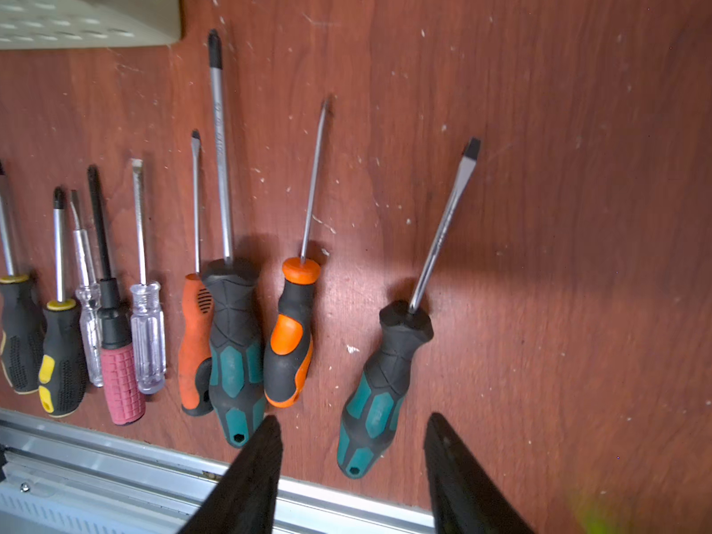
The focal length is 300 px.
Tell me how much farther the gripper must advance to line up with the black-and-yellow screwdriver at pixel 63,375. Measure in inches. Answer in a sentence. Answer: Ignoring sideways offset, the black-and-yellow screwdriver at pixel 63,375 is ahead of the fingertips along the gripper's pointing direction by 3.6 inches.
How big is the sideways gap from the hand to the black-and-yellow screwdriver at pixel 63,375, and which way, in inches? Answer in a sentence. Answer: The TCP must translate sideways to align with the black-and-yellow screwdriver at pixel 63,375, by 8.3 inches to the left.
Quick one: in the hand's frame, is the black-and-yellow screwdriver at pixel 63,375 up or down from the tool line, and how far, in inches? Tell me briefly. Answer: It's 2.9 inches down in the gripper's frame.
